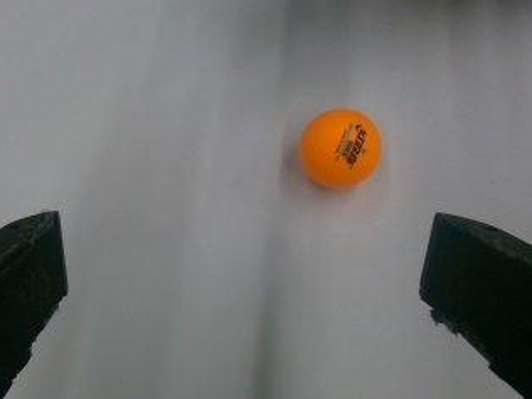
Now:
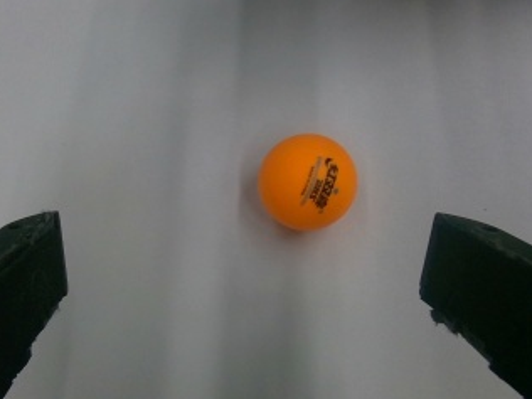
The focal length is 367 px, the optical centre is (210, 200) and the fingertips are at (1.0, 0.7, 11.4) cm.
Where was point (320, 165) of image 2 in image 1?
[352, 129]
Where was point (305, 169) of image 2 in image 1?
[339, 132]
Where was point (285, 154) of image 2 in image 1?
[322, 123]
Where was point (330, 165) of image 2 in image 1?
[360, 130]
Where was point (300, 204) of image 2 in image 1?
[334, 160]
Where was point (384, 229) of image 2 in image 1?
[404, 196]
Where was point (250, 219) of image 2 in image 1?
[288, 183]
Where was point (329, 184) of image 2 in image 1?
[358, 144]
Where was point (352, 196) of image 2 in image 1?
[377, 158]
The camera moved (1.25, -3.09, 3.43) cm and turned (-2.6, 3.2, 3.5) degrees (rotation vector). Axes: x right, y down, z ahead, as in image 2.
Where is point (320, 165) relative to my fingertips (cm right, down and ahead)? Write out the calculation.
Same point in image 1: (352, 129)
Lens distortion: small
Corrected for the turn = (352, 129) rotated by (2.6, -3.2, -3.5) degrees = (325, 105)
Disparity in y = 105 - 165 = -60 px
Pixels from centre = 105 - 200 = -95 px
Depth = (focal length × move down - pixels from centre × move ahead) / disparity = (367 × (-3.09) - (-95) × 3.43) / (-60) = (-1134.03 - (-325.85)) / (-60) = -808.18 / (-60) = 13.5 cm
Right of the camera = (x - centre x) × depth / focal length = (320 - 210) × 13.5 / 367 = 4.0 cm
Down from the camera = (y - centre y) × depth / focal length = (165 - 200) × 13.5 / 367 = -1.3 cm
From the fingertips = (right, down, depth) - fingertips = (4.0, -1.3, 13.5) - (1.0, 0.7, 11.4) = (3.0, -2.0, 2.1) cm
Between the fingers? no
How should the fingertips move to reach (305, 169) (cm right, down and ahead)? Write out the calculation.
Same point in image 1: (339, 132)
Lens distortion: small
Corrected for the turn = (339, 132) rotated by (2.6, -3.2, -3.5) degrees = (313, 109)
Disparity in y = 109 - 169 = -60 px
Pixels from centre = 109 - 200 = -91 px
Depth = (focal length × move down - pixels from centre × move ahead) / disparity = (367 × (-3.09) - (-91) × 3.43) / (-60) = (-1134.03 - (-312.13)) / (-60) = -821.9 / (-60) = 13.7 cm
Right of the camera = (x - centre x) × depth / focal length = (305 - 210) × 13.7 / 367 = 3.5 cm
Down from the camera = (y - centre y) × depth / focal length = (169 - 200) × 13.7 / 367 = -1.2 cm
From the fingertips = (right, down, depth) - fingertips = (3.5, -1.2, 13.7) - (1.0, 0.7, 11.4) = (2.5, -1.9, 2.3) cm
Between the fingers? no
